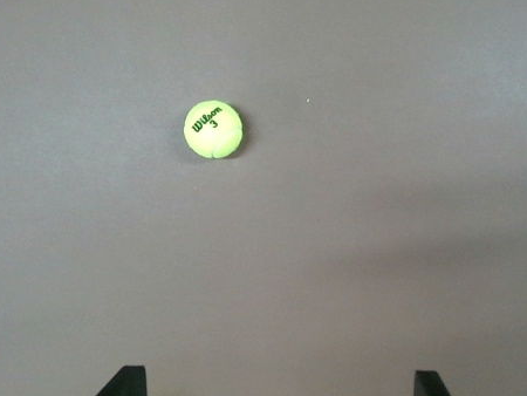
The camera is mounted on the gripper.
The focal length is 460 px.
the ball seen at (x=213, y=128) width estimate (meters) = 0.07
the ball seen at (x=213, y=128) depth from viewpoint (meters) = 0.52
